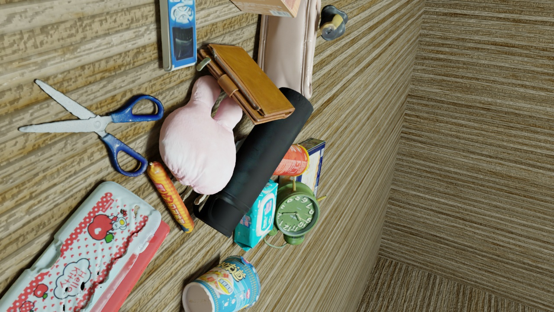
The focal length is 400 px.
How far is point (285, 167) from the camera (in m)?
0.73
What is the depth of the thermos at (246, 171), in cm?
62.1
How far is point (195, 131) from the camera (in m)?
0.51
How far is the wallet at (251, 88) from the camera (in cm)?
55.9
